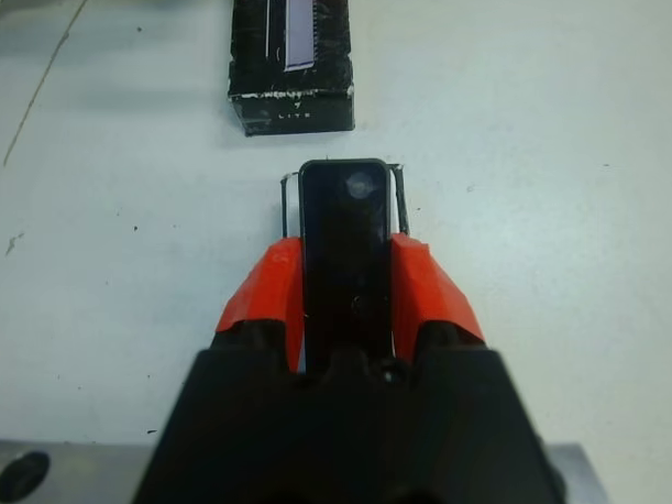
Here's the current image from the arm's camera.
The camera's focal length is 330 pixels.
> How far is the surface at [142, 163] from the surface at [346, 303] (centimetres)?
12.2 cm.
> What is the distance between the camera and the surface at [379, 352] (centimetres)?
11.2 cm.
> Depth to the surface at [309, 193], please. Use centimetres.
11.3 cm.
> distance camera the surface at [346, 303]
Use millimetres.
113 mm.
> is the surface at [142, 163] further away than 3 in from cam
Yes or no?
Yes.
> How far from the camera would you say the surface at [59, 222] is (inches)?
5.9 in.
